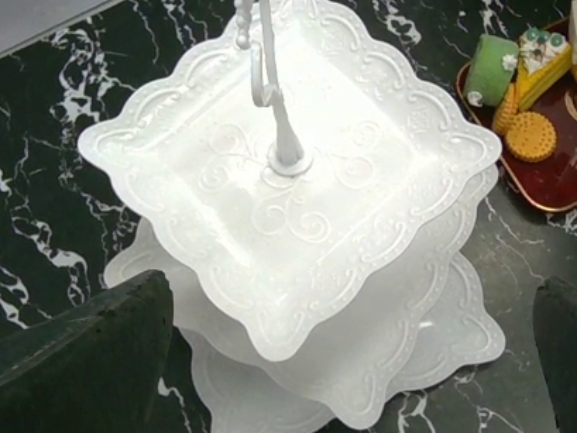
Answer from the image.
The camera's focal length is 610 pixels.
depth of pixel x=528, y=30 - 0.544 m
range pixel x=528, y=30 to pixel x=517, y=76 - 0.046 m
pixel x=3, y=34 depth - 0.649 m
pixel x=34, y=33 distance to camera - 0.656 m
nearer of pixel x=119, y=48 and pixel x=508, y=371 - Pixel x=508, y=371
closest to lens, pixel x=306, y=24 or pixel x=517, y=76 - Pixel x=306, y=24
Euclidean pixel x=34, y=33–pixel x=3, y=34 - 0.029 m
